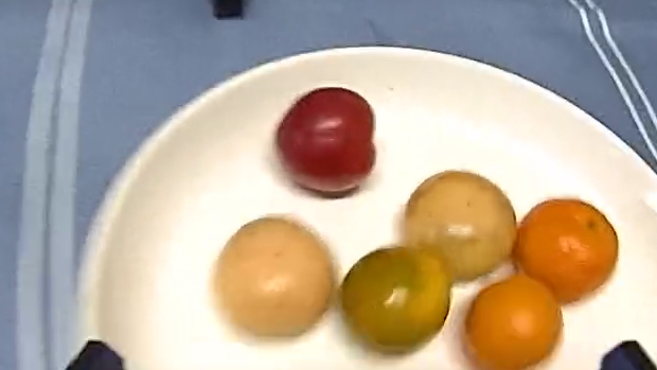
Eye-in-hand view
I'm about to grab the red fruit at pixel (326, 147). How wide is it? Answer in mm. 38 mm
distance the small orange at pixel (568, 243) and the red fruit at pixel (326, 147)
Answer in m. 0.101 m
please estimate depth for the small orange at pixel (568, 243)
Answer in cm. 24.3 cm
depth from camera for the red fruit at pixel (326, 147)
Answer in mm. 250 mm
